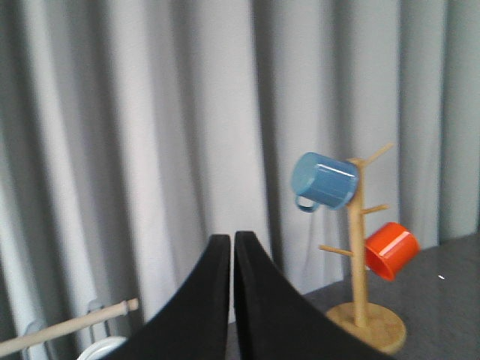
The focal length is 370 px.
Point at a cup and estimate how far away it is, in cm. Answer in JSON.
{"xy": [324, 180], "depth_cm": 52.0}
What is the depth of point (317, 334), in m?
0.07
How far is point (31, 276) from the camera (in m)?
0.55
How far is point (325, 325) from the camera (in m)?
0.07
